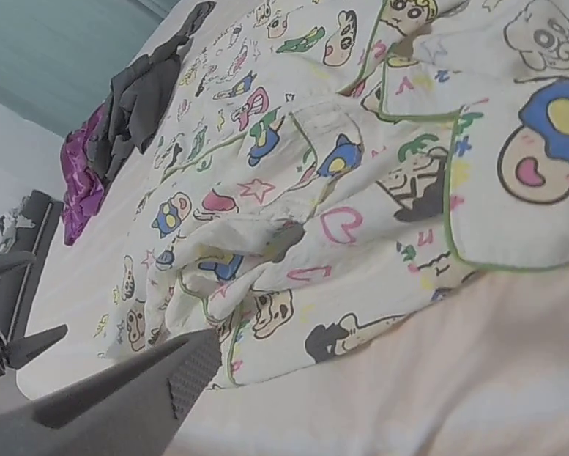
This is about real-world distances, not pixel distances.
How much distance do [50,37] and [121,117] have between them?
1.883m

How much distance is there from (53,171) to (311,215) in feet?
10.284

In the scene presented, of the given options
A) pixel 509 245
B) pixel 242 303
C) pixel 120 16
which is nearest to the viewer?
pixel 509 245

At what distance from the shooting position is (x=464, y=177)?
119mm

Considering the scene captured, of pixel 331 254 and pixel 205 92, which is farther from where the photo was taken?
pixel 205 92

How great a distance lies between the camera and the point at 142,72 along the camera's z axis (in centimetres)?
66.9

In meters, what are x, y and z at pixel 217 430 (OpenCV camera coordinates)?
(-0.049, 0.137, 0.256)

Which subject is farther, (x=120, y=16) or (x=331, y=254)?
(x=120, y=16)

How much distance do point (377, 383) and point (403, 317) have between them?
1.38 inches

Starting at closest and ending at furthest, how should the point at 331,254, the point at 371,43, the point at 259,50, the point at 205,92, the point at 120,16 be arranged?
the point at 331,254 → the point at 371,43 → the point at 259,50 → the point at 205,92 → the point at 120,16

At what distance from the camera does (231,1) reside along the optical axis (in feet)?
2.100

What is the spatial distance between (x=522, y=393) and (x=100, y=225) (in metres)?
0.754

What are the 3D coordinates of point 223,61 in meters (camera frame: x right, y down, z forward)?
(-0.089, -0.216, 0.485)

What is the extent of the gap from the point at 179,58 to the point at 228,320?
669mm

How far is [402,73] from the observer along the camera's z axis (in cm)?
16.8

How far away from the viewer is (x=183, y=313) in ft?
0.836

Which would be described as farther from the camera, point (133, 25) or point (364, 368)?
point (133, 25)

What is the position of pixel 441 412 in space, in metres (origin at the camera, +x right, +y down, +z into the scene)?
(0.058, 0.076, 0.140)

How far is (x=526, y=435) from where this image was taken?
0.116 meters

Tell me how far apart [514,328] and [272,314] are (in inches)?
5.23

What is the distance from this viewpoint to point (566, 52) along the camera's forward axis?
0.116m

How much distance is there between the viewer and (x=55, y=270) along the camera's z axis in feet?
3.503

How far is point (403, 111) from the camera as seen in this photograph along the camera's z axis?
0.514 feet
